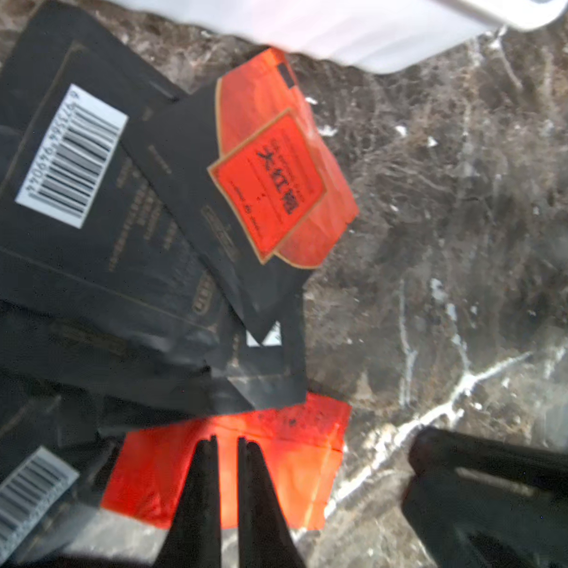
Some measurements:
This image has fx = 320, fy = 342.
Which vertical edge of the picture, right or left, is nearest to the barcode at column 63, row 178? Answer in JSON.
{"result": "left"}
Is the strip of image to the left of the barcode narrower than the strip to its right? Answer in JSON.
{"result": "yes"}
